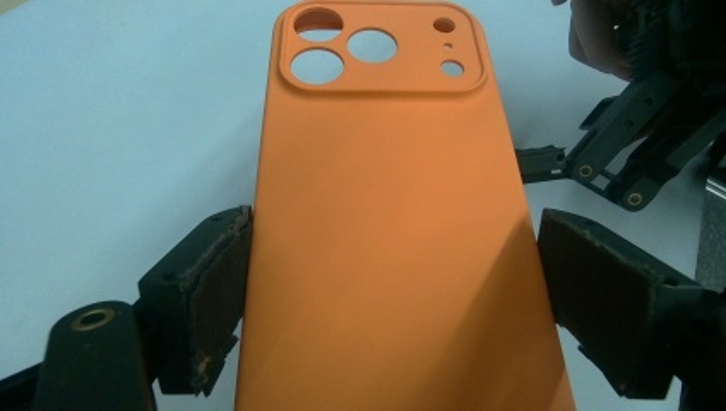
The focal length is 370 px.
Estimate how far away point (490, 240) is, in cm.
9.7
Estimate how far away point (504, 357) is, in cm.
8.6
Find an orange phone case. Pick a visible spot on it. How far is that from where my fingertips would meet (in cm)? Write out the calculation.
Where the fingertips would meet: at (396, 226), depth ≈ 11.2 cm
Orange phone case: at (394, 232), depth ≈ 9.6 cm
Forward = object depth - fingertip depth = 9.6 - 11.2 = -1.6 cm
Right of the fingertips ≈ -0.2 cm
Down from the fingertips ≈ 0.0 cm
Distance = sqrt(forward^2 + right^2 + down^2) = sqrt((-1.6)^2 + (-0.2)^2 + 0.0^2) = 1.6 cm
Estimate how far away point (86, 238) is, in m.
0.197
